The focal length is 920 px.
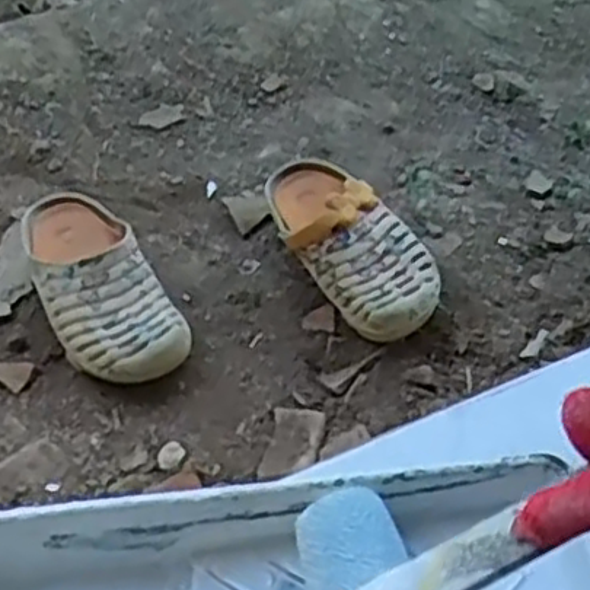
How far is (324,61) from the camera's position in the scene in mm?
1089

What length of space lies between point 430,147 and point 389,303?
11.11 inches

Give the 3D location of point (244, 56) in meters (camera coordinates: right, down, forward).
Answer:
(-0.062, -0.288, 1.098)

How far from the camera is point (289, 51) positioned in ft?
3.62

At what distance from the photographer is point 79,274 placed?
80.9cm

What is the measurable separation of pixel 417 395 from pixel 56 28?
2.195 feet

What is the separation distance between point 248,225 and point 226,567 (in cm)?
45.5

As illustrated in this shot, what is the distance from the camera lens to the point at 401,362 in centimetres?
80.8

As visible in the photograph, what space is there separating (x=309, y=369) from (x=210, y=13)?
0.56m

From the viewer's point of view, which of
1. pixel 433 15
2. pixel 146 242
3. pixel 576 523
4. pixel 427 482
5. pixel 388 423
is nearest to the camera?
pixel 576 523

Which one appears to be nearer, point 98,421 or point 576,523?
point 576,523

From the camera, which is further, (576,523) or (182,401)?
(182,401)

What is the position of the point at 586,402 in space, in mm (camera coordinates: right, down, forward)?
(122, 45, 379)

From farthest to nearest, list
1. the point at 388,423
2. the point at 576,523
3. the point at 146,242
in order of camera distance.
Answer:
the point at 146,242, the point at 388,423, the point at 576,523

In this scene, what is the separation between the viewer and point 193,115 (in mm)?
1060

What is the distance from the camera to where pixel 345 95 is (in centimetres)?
106.3

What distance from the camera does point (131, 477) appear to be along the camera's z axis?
74.1 centimetres

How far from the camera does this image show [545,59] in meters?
1.11

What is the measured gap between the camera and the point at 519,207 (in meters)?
0.93

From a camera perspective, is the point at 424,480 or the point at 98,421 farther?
the point at 98,421

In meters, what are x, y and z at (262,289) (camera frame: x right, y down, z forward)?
(-0.030, -0.006, 0.879)

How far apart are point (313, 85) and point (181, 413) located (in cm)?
45.8

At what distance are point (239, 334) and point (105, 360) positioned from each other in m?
0.12
